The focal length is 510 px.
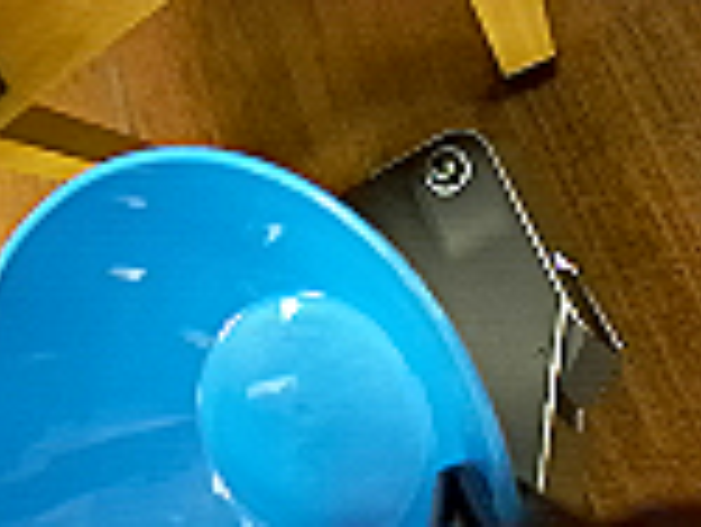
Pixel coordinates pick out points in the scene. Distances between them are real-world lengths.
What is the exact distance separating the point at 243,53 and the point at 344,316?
3.603 ft

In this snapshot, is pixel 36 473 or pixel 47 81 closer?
pixel 36 473

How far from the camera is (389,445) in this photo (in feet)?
0.563

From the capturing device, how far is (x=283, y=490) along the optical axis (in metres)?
0.188

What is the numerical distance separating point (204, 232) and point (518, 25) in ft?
2.058

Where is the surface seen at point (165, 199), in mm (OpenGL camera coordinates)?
(-55, 19, -158)

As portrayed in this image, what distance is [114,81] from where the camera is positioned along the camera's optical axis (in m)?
1.377

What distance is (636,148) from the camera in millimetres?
716

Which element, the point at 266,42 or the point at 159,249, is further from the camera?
the point at 266,42

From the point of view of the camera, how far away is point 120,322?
0.614 feet

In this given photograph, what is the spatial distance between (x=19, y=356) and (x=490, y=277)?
0.442 meters

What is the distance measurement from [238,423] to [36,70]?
25.5 centimetres

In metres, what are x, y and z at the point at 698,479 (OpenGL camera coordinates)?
(0.490, -0.306, -0.671)

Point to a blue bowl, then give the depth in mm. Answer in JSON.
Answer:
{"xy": [215, 350], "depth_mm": 206}

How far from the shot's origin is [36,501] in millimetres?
177

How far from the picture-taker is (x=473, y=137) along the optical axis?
57.7 cm

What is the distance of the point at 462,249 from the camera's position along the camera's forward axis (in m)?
0.557

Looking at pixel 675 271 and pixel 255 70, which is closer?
pixel 675 271
